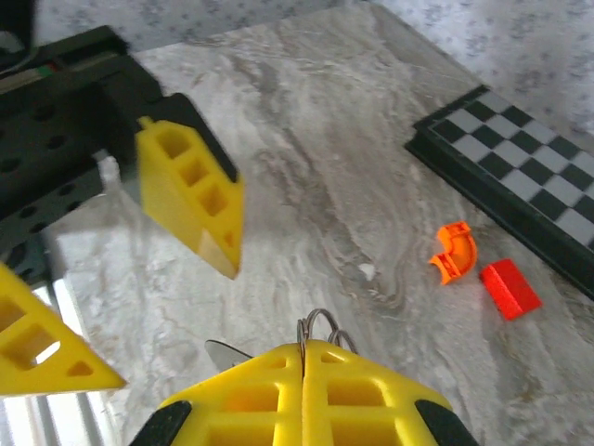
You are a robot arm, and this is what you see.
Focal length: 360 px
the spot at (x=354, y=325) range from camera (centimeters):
38.3
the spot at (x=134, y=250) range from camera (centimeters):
40.7
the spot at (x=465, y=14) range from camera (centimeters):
65.8
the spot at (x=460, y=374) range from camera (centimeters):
36.5
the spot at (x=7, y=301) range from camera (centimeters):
9.9
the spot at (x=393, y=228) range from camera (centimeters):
45.8
